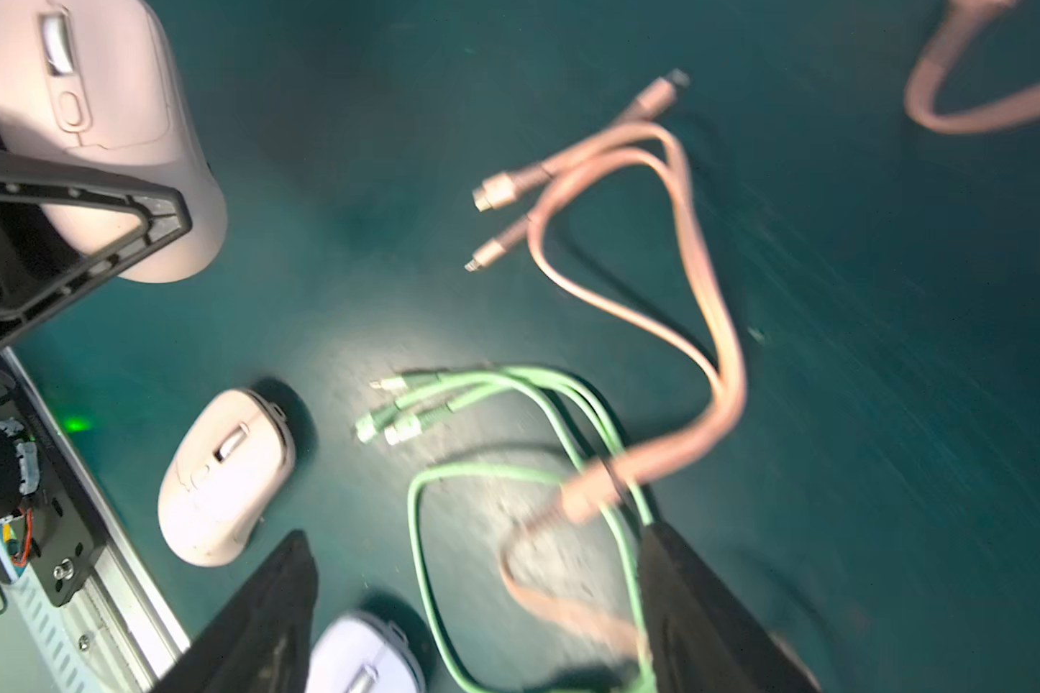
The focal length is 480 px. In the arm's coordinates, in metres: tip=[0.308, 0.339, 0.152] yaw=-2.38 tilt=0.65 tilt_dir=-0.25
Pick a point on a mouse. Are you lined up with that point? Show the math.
Mouse: at (95, 108)
Going straight down, the gripper lands at: (580, 428)
Offset right in the image ≈ -0.132 m
Offset up in the image ≈ 0.106 m
Image right, in the arm's axes = (cos(yaw), sin(yaw)) = (cos(-2.38), sin(-2.38)) = (-0.724, -0.690)
Image up, in the arm's axes = (-sin(yaw), cos(yaw)) = (0.690, -0.724)
Move = offset right × image right + offset up × image up = -0.132 × (-0.724, -0.690) + 0.106 × (0.690, -0.724) = (0.169, 0.014) m
Goal = tip + move = (0.308, 0.339) + (0.169, 0.014) = (0.477, 0.353) m
Distance to move = √(0.169² + 0.014²) = 0.170 m
Lined up (within 0.02 m)? 0.170 ≥ 0.02, so no
